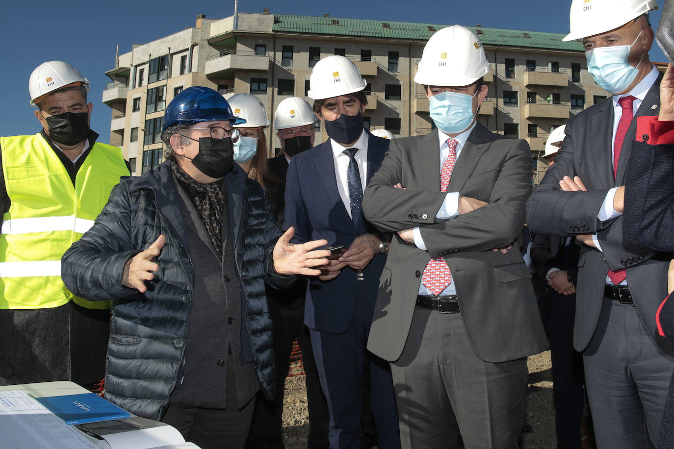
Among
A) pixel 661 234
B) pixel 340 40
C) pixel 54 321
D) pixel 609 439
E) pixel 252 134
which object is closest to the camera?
pixel 661 234

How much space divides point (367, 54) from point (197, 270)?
3921cm

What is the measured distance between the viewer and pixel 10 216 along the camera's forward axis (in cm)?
325

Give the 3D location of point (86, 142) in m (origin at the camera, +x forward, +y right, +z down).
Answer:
(3.71, -1.89, -0.62)

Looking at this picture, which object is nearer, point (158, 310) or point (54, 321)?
point (158, 310)

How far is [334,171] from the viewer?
3.50 meters

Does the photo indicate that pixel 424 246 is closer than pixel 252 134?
Yes

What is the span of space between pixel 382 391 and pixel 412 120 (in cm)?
3647

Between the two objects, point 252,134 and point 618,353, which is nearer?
point 618,353

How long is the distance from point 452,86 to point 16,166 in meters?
2.85

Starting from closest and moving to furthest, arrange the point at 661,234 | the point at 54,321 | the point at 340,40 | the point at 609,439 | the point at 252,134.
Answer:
the point at 661,234 → the point at 609,439 → the point at 54,321 → the point at 252,134 → the point at 340,40

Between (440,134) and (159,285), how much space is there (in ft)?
5.96

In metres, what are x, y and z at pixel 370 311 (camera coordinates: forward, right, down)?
(3.21, 0.22, 0.57)

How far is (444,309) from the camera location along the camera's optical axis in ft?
8.32

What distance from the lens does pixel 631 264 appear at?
2176 mm

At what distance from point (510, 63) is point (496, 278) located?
43086 mm

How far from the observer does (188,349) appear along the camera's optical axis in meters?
2.51

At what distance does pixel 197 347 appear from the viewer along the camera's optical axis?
2.52 meters

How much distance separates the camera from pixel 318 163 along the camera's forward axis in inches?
140

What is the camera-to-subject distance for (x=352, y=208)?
342cm

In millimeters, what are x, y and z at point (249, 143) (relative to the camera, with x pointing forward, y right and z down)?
(4672, -834, -768)

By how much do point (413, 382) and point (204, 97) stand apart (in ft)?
6.48

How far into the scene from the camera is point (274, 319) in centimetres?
396
